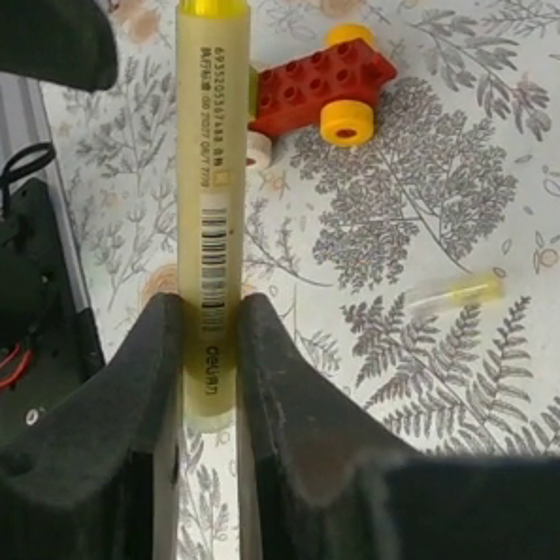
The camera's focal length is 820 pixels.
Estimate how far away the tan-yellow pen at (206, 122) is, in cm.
12.9
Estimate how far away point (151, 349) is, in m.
0.111
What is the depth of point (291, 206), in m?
0.443
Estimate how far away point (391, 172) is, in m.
0.411
